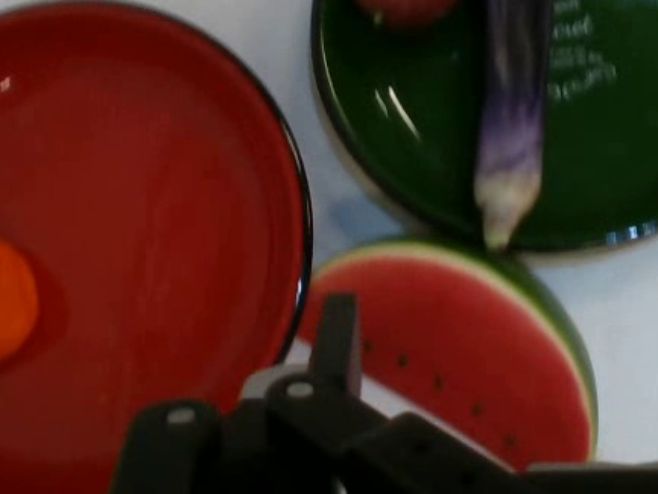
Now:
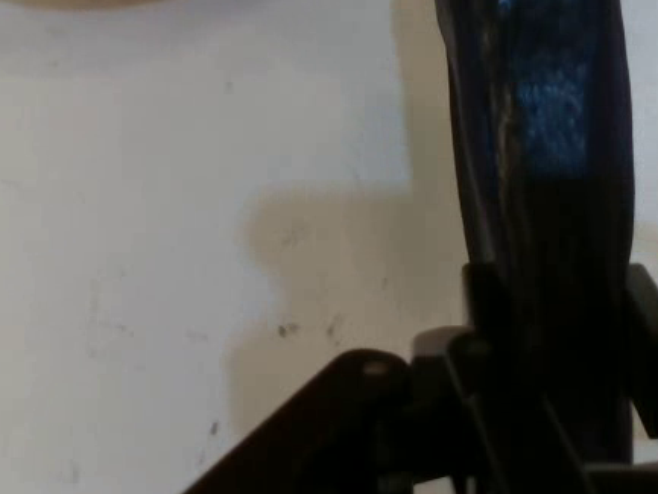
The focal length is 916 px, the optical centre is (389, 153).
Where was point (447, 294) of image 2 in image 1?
out of view
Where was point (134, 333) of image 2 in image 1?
out of view
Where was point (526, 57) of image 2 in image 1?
out of view
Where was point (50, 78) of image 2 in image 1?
out of view
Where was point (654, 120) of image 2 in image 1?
out of view
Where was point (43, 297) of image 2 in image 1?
out of view
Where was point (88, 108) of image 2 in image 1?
out of view
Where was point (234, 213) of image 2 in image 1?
out of view
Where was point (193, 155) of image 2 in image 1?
out of view
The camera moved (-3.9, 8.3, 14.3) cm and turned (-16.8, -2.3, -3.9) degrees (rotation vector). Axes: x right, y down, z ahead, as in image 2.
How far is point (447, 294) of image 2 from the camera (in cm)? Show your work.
Match in image 1: out of view, so can't triangulate
Estimated depth: about 29.9 cm
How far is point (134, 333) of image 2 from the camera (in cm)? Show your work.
Match in image 1: out of view, so can't triangulate
Estimated depth: about 31.5 cm
